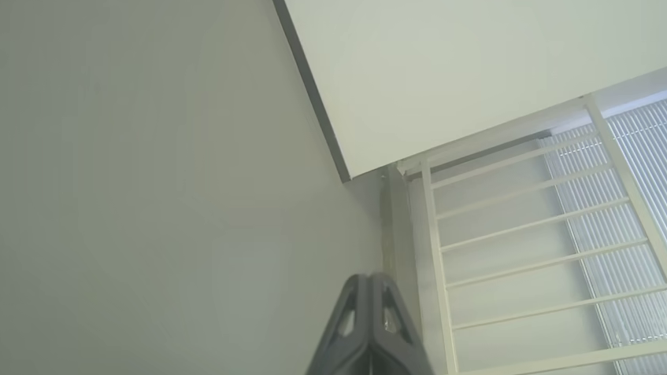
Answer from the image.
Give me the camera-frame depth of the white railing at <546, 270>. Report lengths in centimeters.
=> 113.7
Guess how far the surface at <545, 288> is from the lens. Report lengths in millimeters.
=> 1113
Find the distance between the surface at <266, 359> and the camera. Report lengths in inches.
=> 31.8
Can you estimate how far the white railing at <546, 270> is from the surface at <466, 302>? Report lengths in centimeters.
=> 27.2
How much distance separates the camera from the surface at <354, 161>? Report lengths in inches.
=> 56.4
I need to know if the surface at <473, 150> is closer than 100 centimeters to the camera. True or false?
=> false
